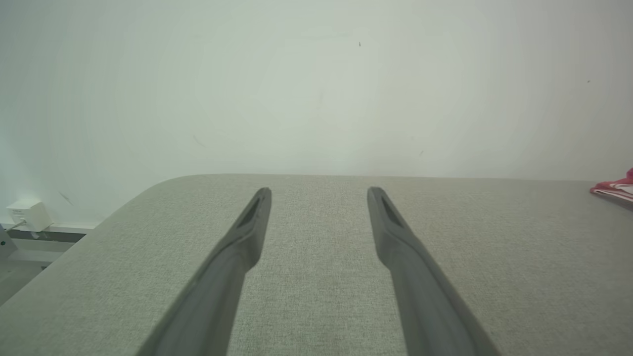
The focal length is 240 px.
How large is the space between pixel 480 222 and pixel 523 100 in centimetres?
45.3

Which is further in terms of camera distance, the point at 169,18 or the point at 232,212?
the point at 169,18

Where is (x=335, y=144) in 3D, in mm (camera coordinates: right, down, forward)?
(47, -114, 628)

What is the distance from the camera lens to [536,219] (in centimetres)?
33.7

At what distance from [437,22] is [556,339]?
22.84 inches

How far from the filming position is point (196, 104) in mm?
588

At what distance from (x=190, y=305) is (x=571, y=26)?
83.7 centimetres

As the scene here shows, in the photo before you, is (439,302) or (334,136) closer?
(439,302)

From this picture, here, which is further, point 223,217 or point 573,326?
point 223,217

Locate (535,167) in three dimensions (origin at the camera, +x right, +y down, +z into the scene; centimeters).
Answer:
(60.4, -5.7, 64.4)

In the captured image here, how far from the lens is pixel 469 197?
397 mm

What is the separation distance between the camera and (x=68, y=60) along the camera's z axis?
54.2 centimetres

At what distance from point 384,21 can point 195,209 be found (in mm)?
531

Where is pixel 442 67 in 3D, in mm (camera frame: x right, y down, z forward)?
(286, -277, 543)

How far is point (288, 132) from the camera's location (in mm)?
616

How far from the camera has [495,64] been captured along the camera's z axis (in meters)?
0.535

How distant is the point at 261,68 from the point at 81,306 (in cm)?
52.3

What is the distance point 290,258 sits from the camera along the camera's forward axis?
0.268 meters

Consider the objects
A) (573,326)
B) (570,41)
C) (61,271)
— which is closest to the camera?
(573,326)

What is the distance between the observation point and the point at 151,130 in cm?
61.8

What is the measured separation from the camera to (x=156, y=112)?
598 millimetres

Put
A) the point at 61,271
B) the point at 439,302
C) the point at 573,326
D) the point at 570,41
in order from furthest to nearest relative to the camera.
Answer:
the point at 570,41 → the point at 61,271 → the point at 573,326 → the point at 439,302

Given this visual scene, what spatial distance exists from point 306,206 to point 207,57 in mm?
442
